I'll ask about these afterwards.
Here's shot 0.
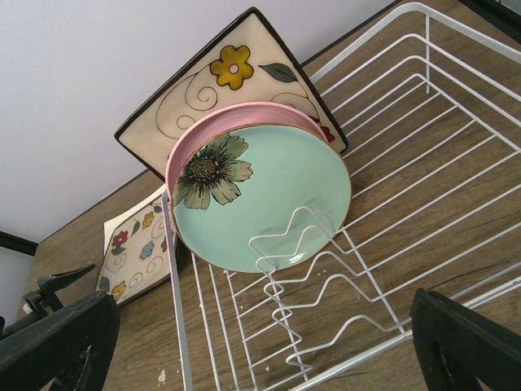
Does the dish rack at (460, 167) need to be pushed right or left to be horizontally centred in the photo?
Left

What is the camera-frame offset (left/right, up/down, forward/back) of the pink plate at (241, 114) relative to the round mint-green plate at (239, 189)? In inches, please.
Right 0.1 inches, up 2.9 inches, back 1.3 inches

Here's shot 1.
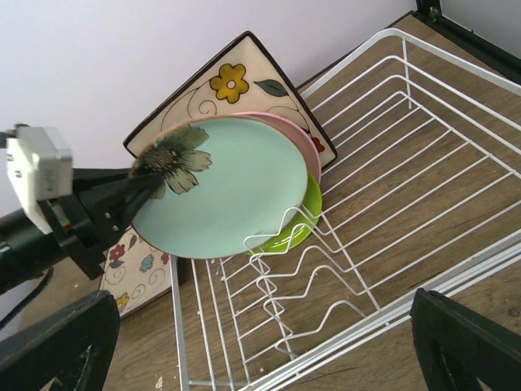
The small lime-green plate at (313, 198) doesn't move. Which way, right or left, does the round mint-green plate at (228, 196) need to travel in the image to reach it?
Right

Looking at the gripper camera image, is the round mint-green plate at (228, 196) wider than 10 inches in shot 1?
No

